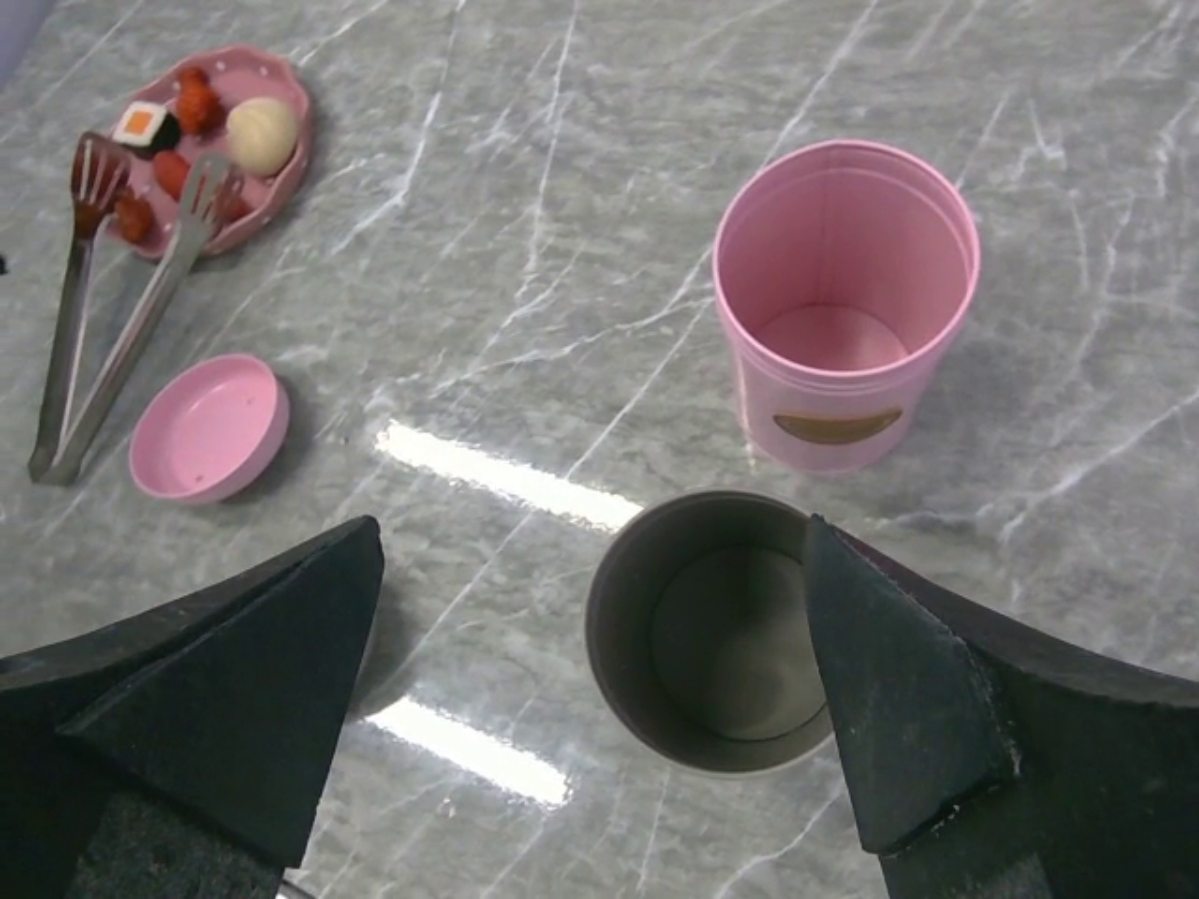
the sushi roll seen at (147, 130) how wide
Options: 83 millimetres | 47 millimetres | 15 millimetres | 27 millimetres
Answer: 47 millimetres
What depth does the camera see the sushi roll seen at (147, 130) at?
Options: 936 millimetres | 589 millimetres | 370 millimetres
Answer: 589 millimetres
